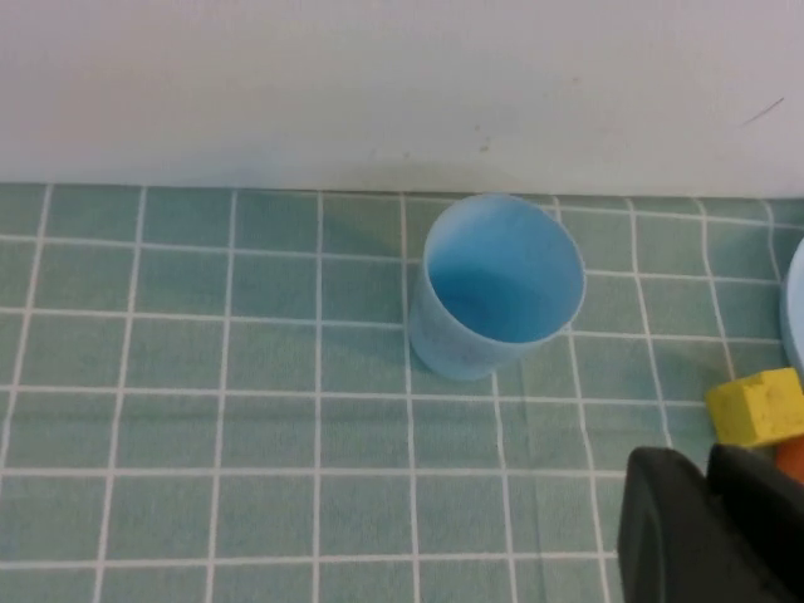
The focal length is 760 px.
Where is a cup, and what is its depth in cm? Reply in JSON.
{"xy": [501, 283], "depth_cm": 44.4}
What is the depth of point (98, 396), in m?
0.402
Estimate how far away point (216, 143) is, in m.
0.415
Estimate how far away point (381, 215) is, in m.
0.484
